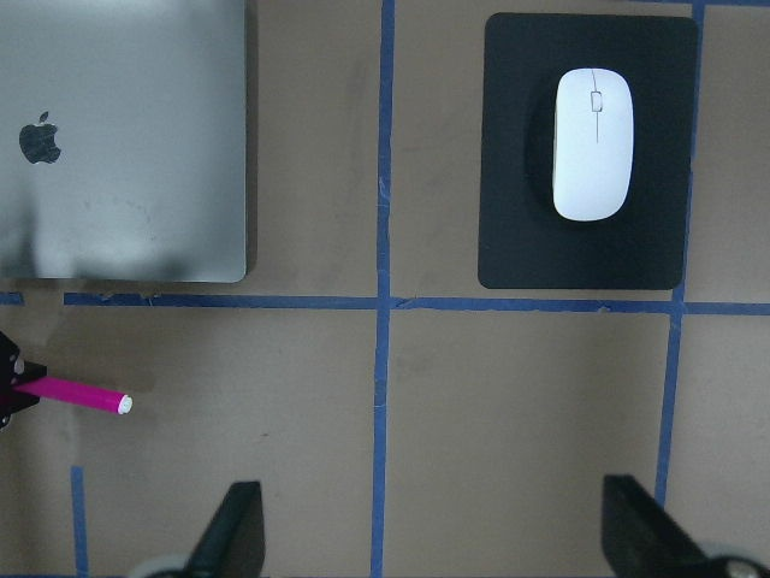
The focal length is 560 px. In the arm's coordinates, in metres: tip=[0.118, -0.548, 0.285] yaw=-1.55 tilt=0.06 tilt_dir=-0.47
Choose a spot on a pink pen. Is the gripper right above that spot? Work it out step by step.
Pink pen: pixel (52, 388)
Going straight down, the gripper lands at: (393, 340)
Gap right in the image: about -0.255 m
Gap up in the image: about -0.024 m
Image right, in the arm's axes = (cos(yaw), sin(yaw)) = (cos(-1.55), sin(-1.55)) = (0.021, -1.000)
Image up, in the arm's axes = (-sin(yaw), cos(yaw)) = (1.000, 0.021)
Move = gap right * image right + gap up * image up = -0.255 * (0.021, -1.000) + (-0.024) * (1.000, 0.021) = (-0.029, 0.254) m
Target = tip + move = (0.118, -0.548) + (-0.029, 0.254) = (0.089, -0.294) m
Length of the move = sqrt((-0.029)^2 + 0.254^2) = 0.256 m
Lined up (within 0.02 m)? 0.256 >= 0.02, so no
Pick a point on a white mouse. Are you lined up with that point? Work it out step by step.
White mouse: pixel (594, 107)
Going straight down, the gripper lands at: (393, 340)
Gap right in the image: about 0.150 m
Gap up in the image: about 0.171 m
Image right, in the arm's axes = (cos(yaw), sin(yaw)) = (cos(-1.55), sin(-1.55)) = (0.021, -1.000)
Image up, in the arm's axes = (-sin(yaw), cos(yaw)) = (1.000, 0.021)
Move = gap right * image right + gap up * image up = 0.150 * (0.021, -1.000) + 0.171 * (1.000, 0.021) = (0.174, -0.146) m
Target = tip + move = (0.118, -0.548) + (0.174, -0.146) = (0.292, -0.694) m
Length of the move = sqrt(0.174^2 + (-0.146)^2) = 0.227 m
Lined up (within 0.02 m)? 0.227 >= 0.02, so no
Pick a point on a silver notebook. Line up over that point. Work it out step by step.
Silver notebook: pixel (124, 93)
Going straight down, the gripper lands at: (393, 340)
Gap right in the image: about -0.194 m
Gap up in the image: about 0.193 m
Image right, in the arm's axes = (cos(yaw), sin(yaw)) = (cos(-1.55), sin(-1.55)) = (0.021, -1.000)
Image up, in the arm's axes = (-sin(yaw), cos(yaw)) = (1.000, 0.021)
Move = gap right * image right + gap up * image up = -0.194 * (0.021, -1.000) + 0.193 * (1.000, 0.021) = (0.189, 0.198) m
Target = tip + move = (0.118, -0.548) + (0.189, 0.198) = (0.307, -0.350) m
Length of the move = sqrt(0.189^2 + 0.198^2) = 0.274 m
Lined up to begin with (within 0.02 m)? 0.274 >= 0.02, so no
